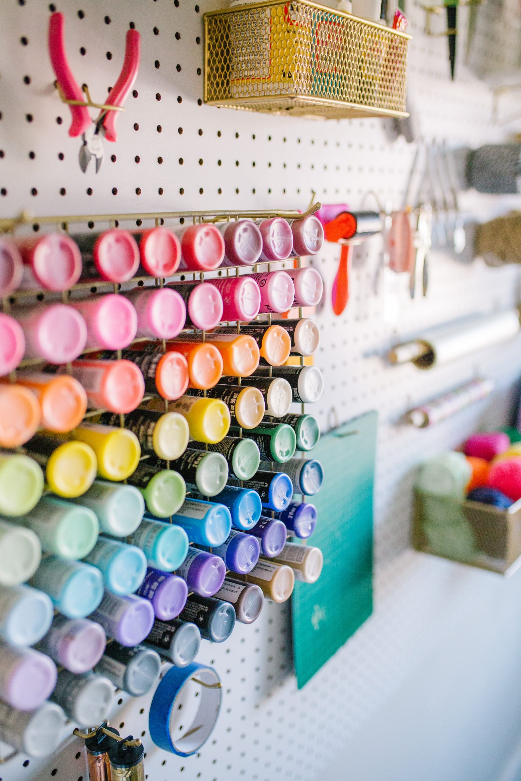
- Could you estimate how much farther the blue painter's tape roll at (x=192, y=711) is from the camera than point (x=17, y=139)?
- about 213mm
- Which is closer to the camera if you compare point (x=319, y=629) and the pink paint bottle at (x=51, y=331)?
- the pink paint bottle at (x=51, y=331)
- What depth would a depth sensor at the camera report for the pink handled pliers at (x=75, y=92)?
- about 685mm
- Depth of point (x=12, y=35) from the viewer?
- about 699mm
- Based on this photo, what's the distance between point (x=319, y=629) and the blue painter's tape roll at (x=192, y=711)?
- about 235mm
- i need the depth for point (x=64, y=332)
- about 640mm
